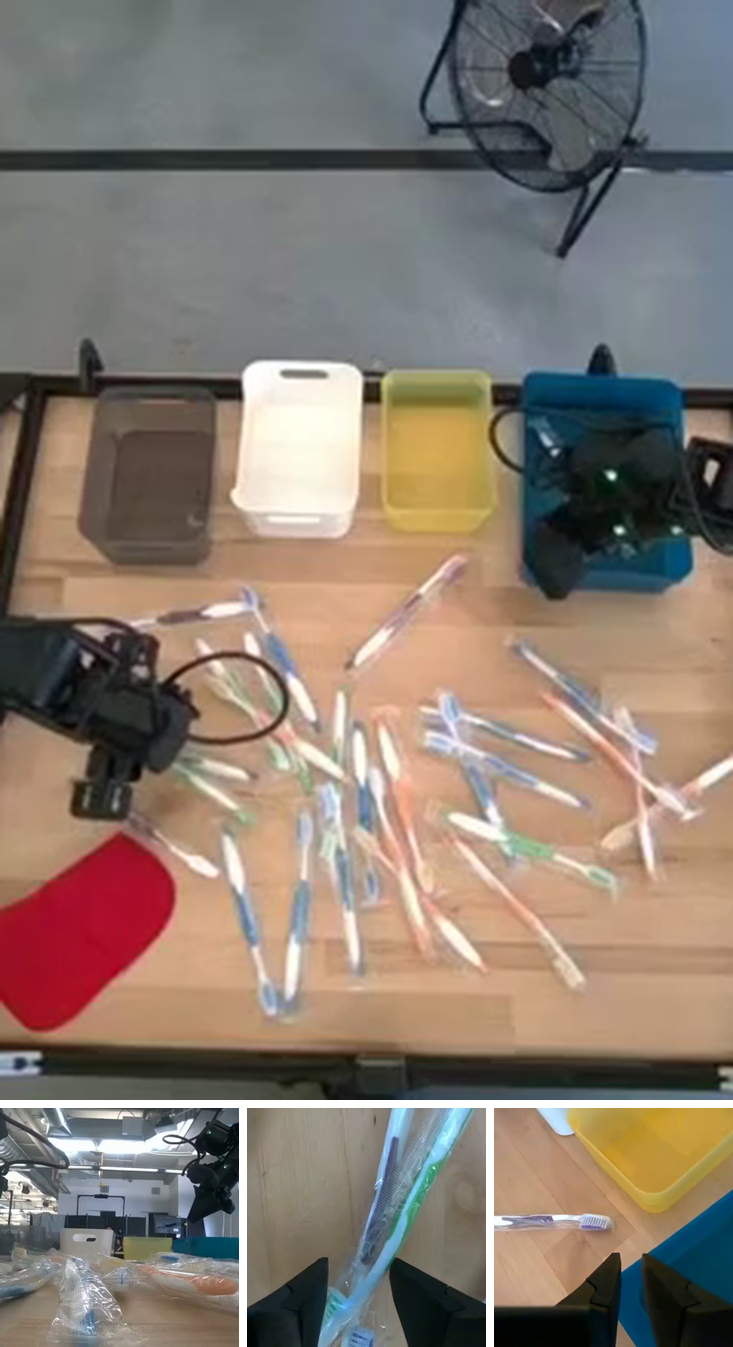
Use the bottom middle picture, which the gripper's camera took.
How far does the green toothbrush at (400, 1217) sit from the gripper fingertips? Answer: 32 mm.
